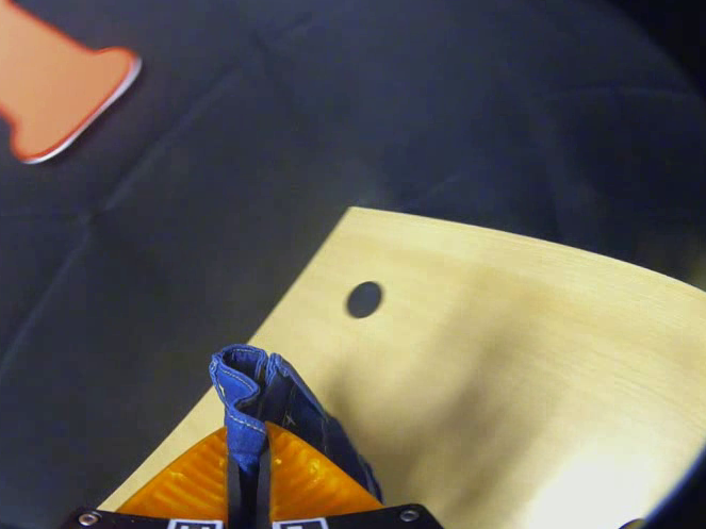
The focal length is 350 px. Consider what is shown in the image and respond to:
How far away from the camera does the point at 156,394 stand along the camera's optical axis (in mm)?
354

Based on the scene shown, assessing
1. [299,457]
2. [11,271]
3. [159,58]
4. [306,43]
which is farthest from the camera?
[306,43]

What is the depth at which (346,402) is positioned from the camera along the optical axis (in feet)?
1.22

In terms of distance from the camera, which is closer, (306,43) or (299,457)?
(299,457)

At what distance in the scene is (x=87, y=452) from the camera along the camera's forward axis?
0.930ft

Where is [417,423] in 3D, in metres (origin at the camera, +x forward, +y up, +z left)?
(0.308, -0.175, -0.077)

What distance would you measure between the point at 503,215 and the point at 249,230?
1.549 ft

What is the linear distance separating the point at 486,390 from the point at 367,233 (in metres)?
0.32

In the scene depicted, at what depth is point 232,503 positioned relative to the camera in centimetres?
6.9

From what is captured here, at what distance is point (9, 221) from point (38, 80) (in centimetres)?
18.2

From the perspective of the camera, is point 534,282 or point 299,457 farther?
point 534,282

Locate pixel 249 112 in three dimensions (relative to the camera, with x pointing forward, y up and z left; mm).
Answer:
(389, 228, 118)

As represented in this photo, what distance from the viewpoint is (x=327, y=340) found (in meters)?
0.45

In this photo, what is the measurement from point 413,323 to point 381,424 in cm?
13.5

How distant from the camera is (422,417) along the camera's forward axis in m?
0.31

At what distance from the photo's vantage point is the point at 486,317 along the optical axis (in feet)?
1.10

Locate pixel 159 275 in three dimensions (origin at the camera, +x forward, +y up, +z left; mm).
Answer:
(341, -12, 218)

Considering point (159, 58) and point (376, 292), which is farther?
point (376, 292)

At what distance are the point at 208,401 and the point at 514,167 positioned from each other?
2.194 ft

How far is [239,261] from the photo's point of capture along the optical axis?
420mm

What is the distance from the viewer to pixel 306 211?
49.7 cm

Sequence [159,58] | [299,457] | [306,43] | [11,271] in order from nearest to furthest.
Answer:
[299,457], [11,271], [159,58], [306,43]

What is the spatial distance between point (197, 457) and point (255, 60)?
19.30 inches
